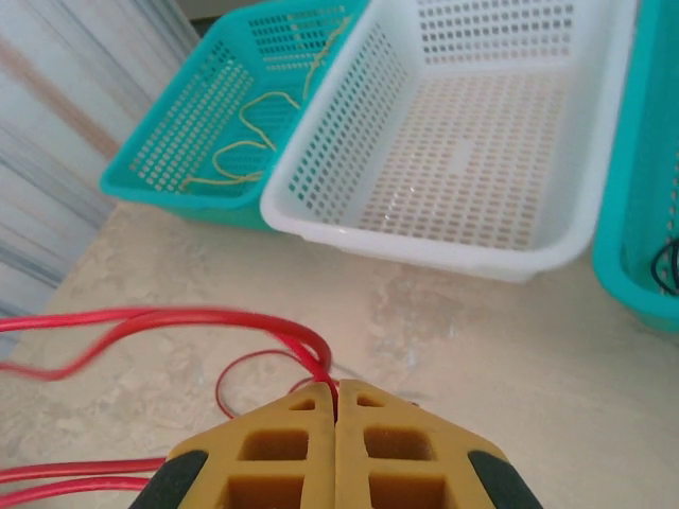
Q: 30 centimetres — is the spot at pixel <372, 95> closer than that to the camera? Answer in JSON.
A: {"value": false}
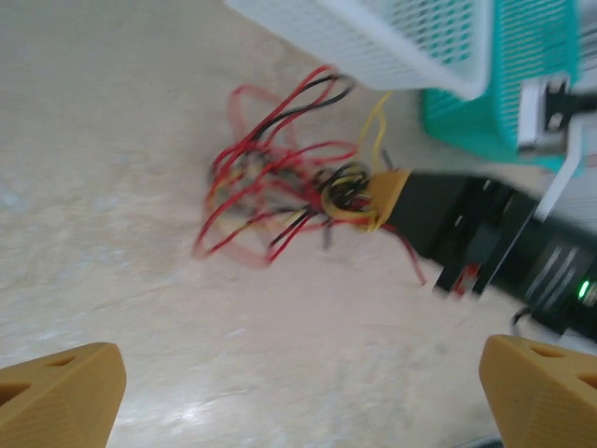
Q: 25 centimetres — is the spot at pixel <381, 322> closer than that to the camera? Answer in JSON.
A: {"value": false}
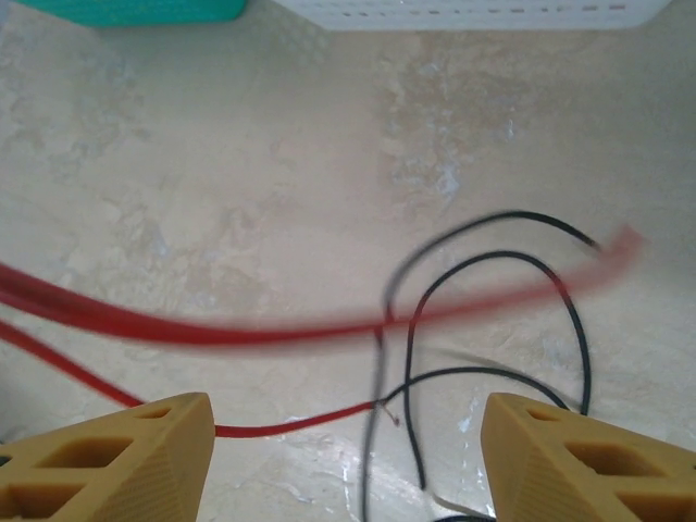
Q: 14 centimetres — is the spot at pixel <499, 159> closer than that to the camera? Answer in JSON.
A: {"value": false}
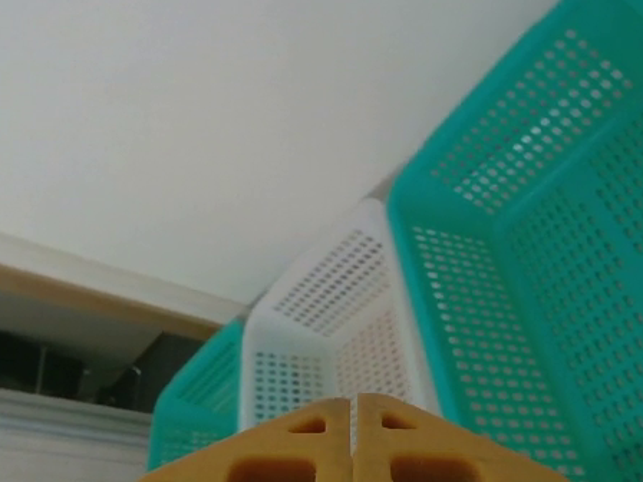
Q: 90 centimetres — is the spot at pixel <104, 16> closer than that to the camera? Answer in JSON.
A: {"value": true}
